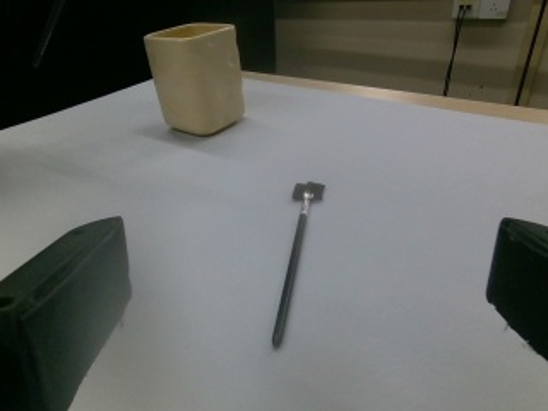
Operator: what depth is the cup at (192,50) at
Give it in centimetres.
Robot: roughly 38.0 centimeters
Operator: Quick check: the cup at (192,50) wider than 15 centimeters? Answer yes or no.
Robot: no
